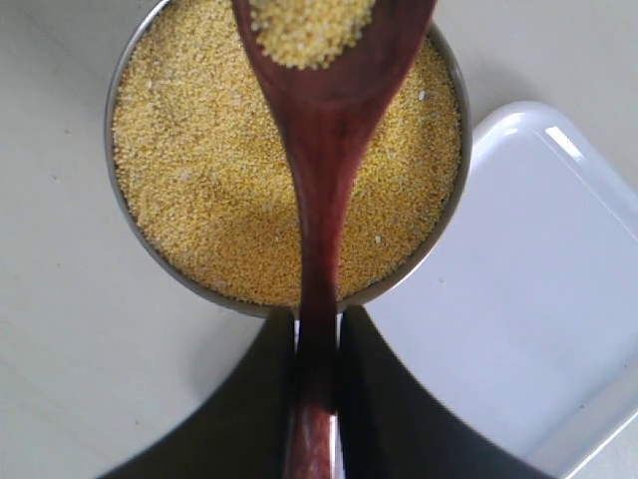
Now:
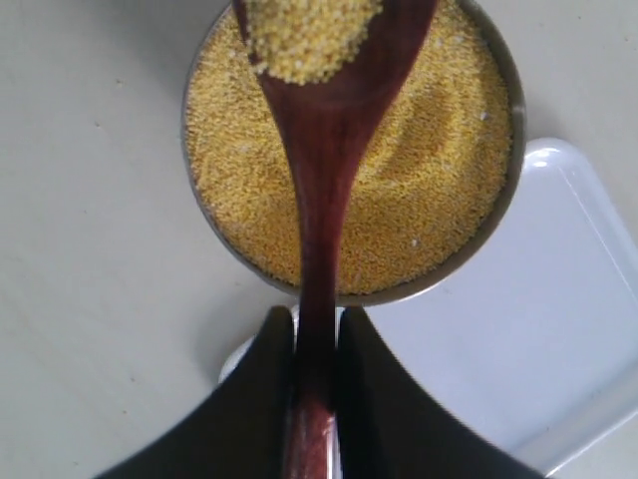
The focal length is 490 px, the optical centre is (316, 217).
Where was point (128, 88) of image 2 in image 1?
[75, 136]
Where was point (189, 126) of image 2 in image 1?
[120, 164]
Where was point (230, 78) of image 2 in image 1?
[154, 108]
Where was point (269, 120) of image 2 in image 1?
[201, 142]
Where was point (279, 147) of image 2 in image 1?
[220, 166]
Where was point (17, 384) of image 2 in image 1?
[28, 443]
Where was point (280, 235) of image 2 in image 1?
[238, 255]
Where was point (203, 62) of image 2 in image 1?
[122, 98]
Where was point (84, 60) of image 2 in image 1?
[28, 117]
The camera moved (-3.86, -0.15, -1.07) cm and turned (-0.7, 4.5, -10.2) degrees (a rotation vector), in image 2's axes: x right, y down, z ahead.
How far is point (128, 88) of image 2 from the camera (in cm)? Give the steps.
Match in image 1: (75, 136)
Lens distortion: small
With the camera's turn undone = (75, 136) rotated by (0.7, -4.5, 10.2) degrees = (45, 80)
Shift in x = 45 - 128 = -83 px
Pixels from centre = 45 - 316 = -271 px
Depth = (focal length * move right - pixels from centre * move ahead) / shift = (490 * (-3.86) - (-271) * (-1.07)) / (-83) = (-1891.4 - 289.97) / (-83) = -2181.37 / (-83) = 26.3 cm
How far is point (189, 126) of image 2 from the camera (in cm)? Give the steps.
Match in image 1: (120, 164)
Lens distortion: small
With the camera's turn undone = (120, 164) rotated by (0.7, -4.5, 10.2) degrees = (87, 117)
Shift in x = 87 - 189 = -102 px
Pixels from centre = 87 - 316 = -229 px
Depth = (focal length * move right - pixels from centre * move ahead) / shift = (490 * (-3.86) - (-229) * (-1.07)) / (-102) = (-1891.4 - 245.03) / (-102) = -2136.43 / (-102) = 20.9 cm
